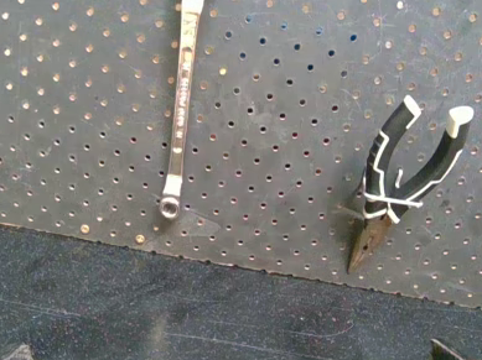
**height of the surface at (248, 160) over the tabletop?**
4.1 inches

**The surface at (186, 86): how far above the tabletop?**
6.1 inches

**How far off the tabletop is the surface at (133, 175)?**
2.8 inches

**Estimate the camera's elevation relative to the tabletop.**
9.1 inches

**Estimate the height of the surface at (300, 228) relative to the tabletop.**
2.0 inches

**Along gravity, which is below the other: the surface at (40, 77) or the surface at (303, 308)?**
The surface at (303, 308)

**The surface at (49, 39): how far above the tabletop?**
6.7 inches

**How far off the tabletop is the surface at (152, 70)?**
6.3 inches

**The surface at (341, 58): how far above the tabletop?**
7.5 inches

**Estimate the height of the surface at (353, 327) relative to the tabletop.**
0.0 inches

